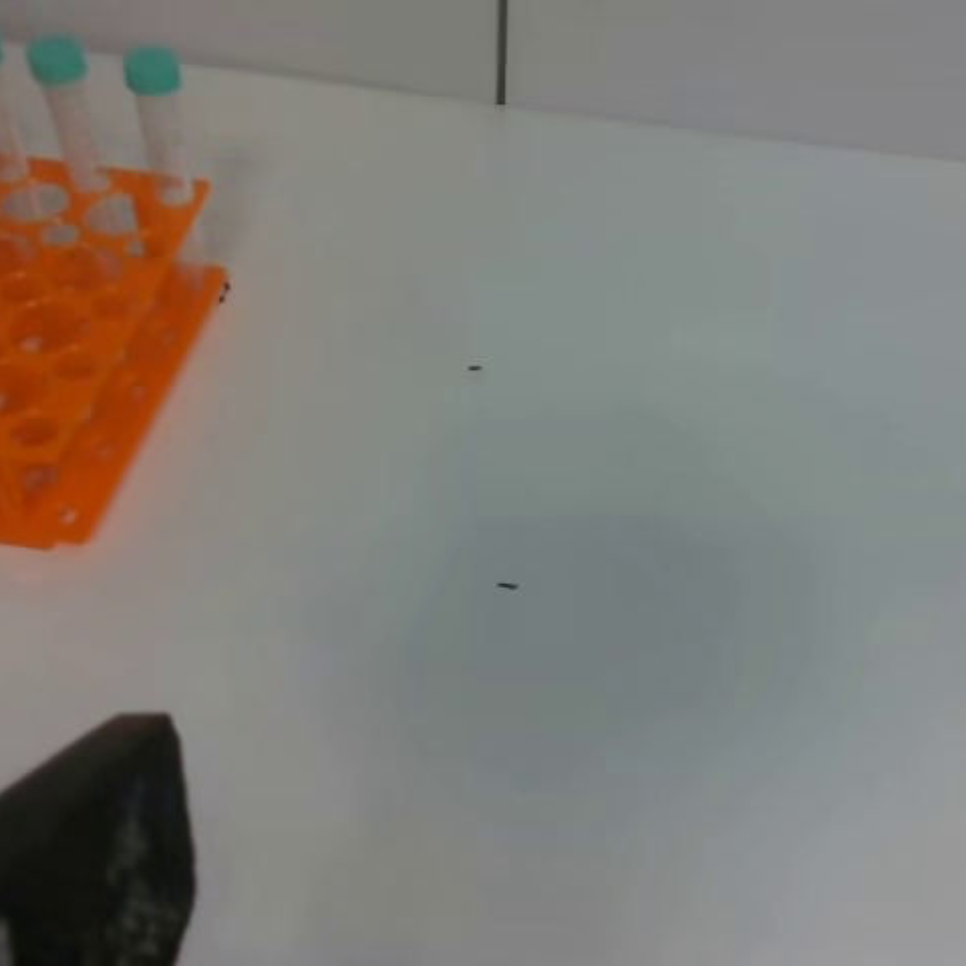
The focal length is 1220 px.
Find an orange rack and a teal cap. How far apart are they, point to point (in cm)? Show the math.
Orange rack: pixel (85, 312), depth ≈ 47.9 cm
Teal cap: pixel (151, 69), depth ≈ 48.5 cm
Offset in the image plane ≈ 9.9 cm
Depth offset = 48.5 - 47.9 = 0.6 cm
Total distance = sqrt(offset in the image plane^2 + depth offset^2) = sqrt(9.9^2 + 0.6^2) = 9.9 cm
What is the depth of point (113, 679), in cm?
43.1
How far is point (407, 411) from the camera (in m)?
0.532
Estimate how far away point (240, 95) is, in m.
0.683
